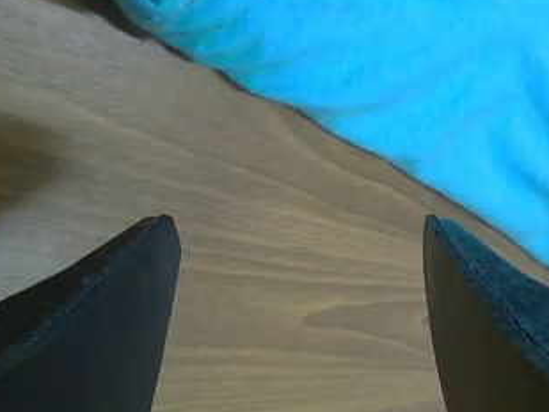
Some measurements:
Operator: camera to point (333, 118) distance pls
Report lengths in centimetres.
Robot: roughly 21.4 cm
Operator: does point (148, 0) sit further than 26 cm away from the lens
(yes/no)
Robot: no
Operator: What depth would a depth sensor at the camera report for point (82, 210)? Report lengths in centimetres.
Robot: roughly 16.3 cm
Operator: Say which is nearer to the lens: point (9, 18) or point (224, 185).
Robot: point (9, 18)
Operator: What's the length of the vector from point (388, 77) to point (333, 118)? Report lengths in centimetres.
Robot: roughly 2.5 cm
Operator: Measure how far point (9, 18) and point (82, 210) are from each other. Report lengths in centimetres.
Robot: roughly 4.7 cm
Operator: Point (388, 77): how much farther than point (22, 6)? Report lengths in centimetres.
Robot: roughly 8.5 cm
